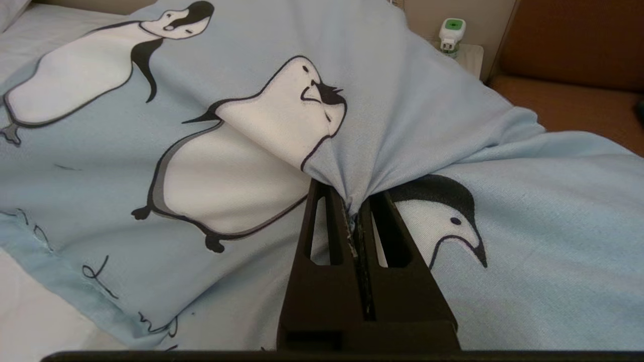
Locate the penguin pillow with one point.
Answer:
(241, 166)

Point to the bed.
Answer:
[35, 317]

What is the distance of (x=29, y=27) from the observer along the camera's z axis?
1024 millimetres
